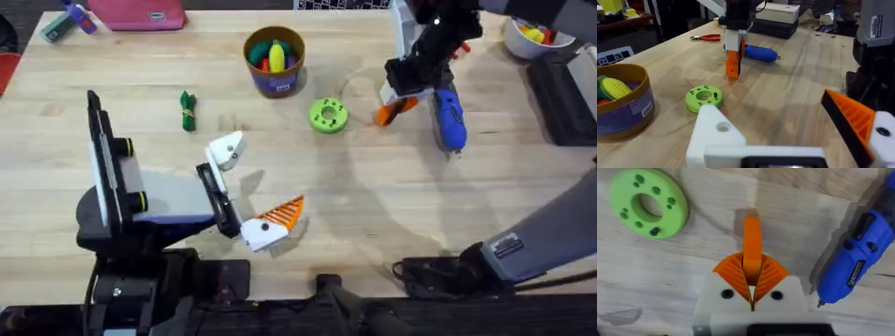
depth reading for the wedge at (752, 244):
18.8 cm
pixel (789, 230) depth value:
24.6 cm
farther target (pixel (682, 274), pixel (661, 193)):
pixel (682, 274)
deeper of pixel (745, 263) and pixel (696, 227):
pixel (696, 227)
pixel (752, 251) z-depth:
18.5 cm
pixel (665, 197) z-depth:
20.1 cm
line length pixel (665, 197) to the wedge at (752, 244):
11.7 cm
